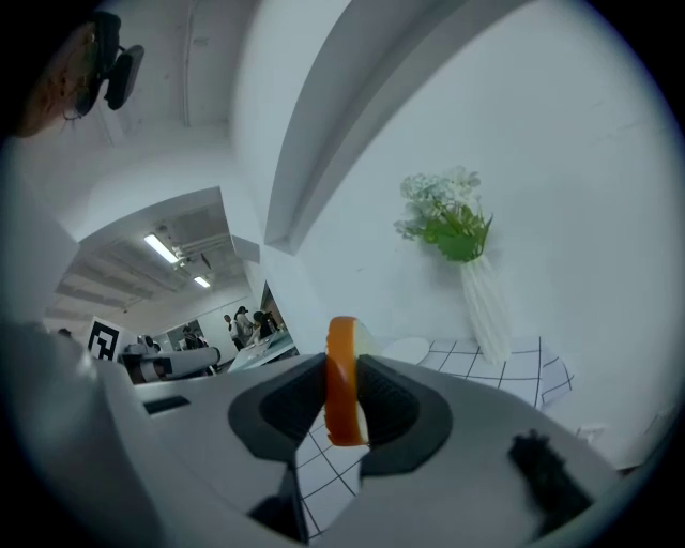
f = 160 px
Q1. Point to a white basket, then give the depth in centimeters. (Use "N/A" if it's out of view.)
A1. N/A

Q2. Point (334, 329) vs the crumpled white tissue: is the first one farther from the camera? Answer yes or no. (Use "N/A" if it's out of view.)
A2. N/A

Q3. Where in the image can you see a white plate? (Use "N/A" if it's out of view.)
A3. (407, 350)

